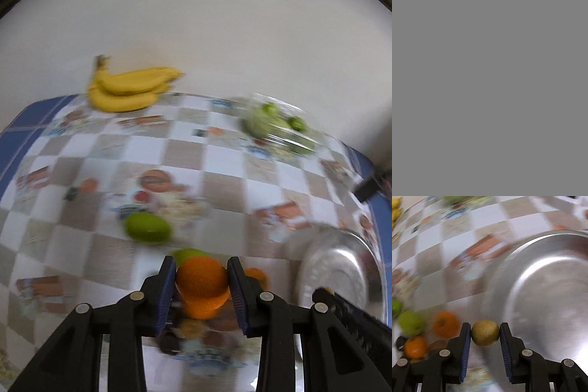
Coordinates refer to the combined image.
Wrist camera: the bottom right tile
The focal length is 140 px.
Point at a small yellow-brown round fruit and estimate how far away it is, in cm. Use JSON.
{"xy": [485, 333], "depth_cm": 11.3}
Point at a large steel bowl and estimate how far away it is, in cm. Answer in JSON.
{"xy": [571, 316], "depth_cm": 15.4}
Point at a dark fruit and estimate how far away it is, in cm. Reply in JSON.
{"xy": [400, 342], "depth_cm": 19.2}
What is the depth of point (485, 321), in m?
0.121
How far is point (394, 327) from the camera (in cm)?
23.3
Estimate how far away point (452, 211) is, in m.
0.283
